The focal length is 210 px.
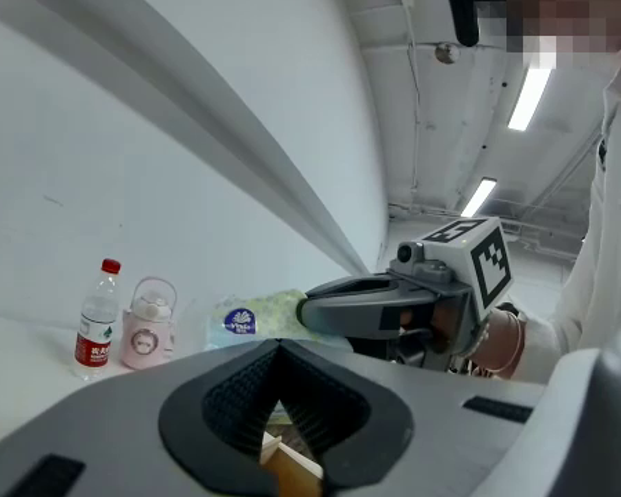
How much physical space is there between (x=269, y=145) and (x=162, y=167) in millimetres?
371

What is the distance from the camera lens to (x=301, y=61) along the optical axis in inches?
27.15

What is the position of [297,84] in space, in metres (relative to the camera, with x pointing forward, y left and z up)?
(0.697, 0.033, 0.650)

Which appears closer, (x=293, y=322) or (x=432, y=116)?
(x=293, y=322)

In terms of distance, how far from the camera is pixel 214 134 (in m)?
0.585

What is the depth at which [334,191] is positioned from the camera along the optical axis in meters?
1.250

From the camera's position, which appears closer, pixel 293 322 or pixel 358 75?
pixel 293 322

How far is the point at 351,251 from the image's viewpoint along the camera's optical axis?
7.070ft

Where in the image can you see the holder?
[300,492]

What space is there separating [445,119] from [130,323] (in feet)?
10.887

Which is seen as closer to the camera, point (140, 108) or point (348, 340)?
point (348, 340)

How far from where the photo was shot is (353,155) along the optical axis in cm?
152.9

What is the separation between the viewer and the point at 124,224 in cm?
39.9

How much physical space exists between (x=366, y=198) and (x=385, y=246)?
3.017 metres

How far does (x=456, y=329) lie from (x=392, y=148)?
3.192 metres

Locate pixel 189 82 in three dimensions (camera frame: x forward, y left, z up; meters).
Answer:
(0.414, 0.316, 0.461)

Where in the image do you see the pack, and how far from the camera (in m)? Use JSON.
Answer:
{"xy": [247, 320], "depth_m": 0.125}

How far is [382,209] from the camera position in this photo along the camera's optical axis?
11.816 feet

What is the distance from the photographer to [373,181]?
240.5 cm
